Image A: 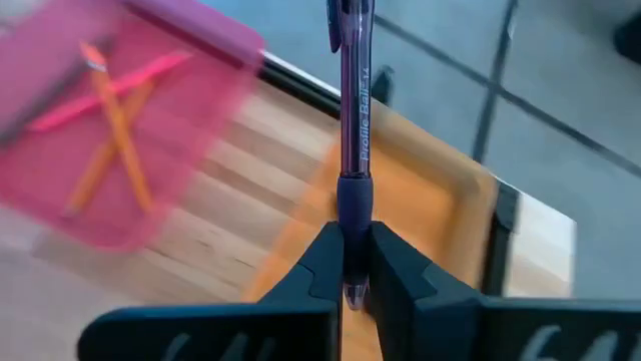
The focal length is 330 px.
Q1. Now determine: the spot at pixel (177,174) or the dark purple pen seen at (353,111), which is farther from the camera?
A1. spot at pixel (177,174)

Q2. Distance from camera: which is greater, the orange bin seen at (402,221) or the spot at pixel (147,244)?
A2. orange bin seen at (402,221)

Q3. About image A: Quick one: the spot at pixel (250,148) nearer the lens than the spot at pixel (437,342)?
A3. No

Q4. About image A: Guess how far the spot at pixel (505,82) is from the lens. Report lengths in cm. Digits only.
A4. 199.5

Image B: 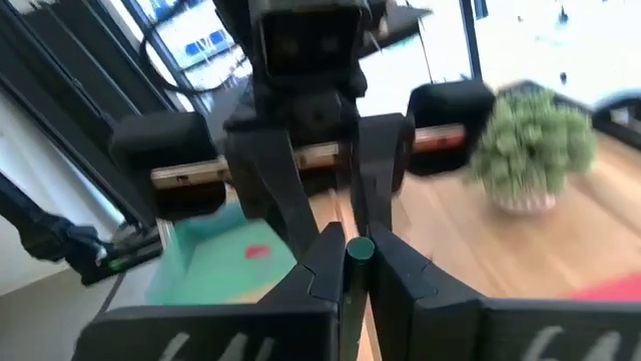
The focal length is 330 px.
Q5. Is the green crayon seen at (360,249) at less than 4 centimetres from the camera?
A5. No

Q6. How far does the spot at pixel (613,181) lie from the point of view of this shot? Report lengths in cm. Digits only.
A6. 40.9

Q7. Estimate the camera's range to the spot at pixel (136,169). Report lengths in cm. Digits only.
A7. 16.7

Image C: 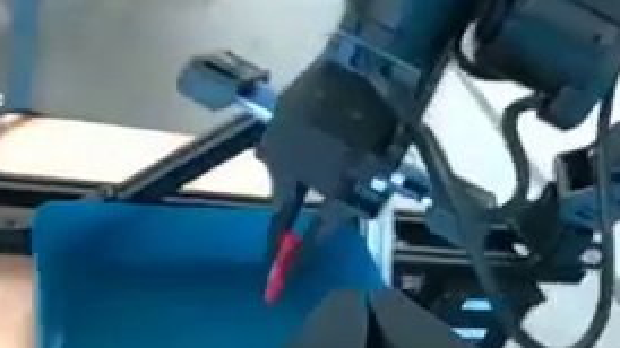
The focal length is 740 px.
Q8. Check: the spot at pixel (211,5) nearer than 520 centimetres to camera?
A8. Yes

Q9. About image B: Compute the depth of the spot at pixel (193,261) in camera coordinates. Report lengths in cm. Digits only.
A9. 60.7

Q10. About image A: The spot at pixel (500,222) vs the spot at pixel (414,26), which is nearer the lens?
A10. spot at pixel (500,222)

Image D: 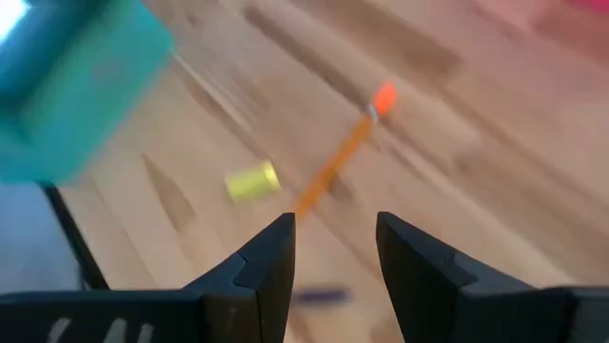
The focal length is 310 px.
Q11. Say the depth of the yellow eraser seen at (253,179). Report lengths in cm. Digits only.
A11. 29.0

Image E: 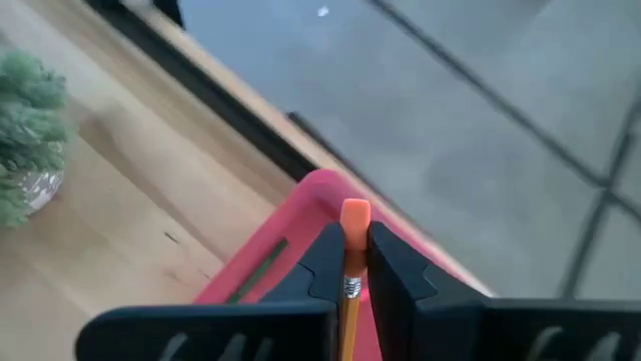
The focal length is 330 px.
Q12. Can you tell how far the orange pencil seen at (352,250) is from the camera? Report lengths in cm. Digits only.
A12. 9.7

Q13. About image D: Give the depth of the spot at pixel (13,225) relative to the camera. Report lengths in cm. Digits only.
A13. 41.1

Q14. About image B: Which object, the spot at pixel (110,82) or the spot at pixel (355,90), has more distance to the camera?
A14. spot at pixel (110,82)

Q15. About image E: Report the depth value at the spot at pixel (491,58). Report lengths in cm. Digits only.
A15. 159.2

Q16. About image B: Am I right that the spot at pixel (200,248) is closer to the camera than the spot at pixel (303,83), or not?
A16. No

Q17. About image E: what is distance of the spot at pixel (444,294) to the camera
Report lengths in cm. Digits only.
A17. 6.2

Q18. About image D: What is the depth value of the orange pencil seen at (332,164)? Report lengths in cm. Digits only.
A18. 26.8

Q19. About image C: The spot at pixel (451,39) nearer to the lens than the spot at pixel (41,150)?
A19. Yes

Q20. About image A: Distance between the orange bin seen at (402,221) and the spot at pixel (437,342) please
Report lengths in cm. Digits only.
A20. 34.8

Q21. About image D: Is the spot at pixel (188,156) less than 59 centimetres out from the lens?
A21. Yes

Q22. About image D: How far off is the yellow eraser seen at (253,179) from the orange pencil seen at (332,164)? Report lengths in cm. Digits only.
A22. 7.7

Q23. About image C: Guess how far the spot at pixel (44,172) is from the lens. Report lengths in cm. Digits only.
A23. 63.7

